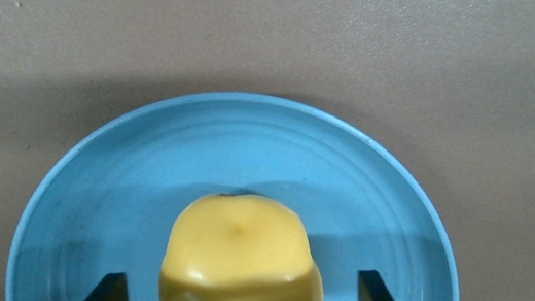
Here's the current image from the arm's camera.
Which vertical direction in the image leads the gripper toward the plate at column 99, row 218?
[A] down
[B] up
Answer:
B
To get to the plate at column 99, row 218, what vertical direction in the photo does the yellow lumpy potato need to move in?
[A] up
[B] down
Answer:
A
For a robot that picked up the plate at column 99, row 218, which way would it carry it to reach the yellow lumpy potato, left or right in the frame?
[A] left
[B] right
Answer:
B
